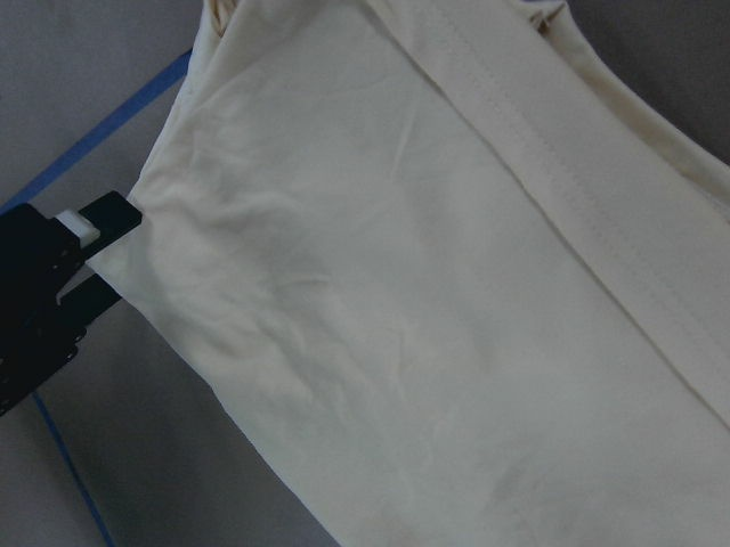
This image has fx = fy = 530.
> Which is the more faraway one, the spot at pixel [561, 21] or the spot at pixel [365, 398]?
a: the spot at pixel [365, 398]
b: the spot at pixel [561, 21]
a
